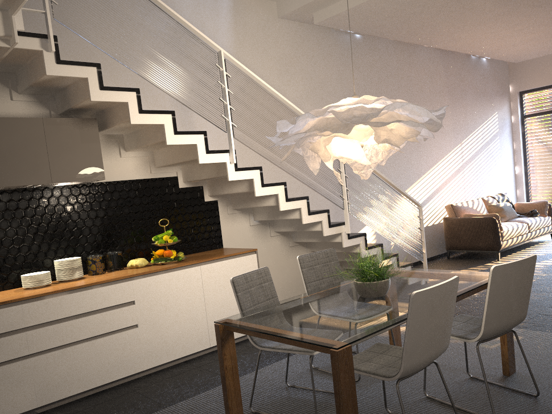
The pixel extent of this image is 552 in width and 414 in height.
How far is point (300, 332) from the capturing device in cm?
260

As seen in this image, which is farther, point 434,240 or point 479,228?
point 434,240

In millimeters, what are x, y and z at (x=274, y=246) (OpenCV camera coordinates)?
(-17, 485, 6110)

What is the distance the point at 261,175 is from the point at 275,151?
0.28 m

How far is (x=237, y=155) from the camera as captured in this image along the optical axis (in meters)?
5.80

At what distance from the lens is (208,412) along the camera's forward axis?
11.1 feet

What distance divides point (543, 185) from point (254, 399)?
9.12 metres

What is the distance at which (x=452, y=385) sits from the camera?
339 centimetres

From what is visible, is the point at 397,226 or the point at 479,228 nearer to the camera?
the point at 397,226

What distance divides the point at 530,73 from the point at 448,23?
4.39 meters

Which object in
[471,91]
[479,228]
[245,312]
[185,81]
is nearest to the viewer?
[245,312]

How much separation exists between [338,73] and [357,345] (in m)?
4.44

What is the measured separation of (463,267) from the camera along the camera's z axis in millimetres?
7502

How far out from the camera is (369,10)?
6.03 metres

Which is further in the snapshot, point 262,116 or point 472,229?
point 472,229

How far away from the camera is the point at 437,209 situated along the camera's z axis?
8.57 m

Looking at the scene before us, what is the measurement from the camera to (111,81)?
4.85 m

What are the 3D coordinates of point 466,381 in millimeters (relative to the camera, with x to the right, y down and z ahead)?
(1315, 1207, 3419)

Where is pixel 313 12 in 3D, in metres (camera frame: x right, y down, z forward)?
(0.45, -2.36, 6.27)

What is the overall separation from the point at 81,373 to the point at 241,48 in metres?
3.89

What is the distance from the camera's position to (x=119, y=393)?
3940 mm

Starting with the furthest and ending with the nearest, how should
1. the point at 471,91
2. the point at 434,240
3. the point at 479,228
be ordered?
the point at 471,91 > the point at 434,240 > the point at 479,228

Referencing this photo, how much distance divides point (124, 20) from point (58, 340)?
8.23ft
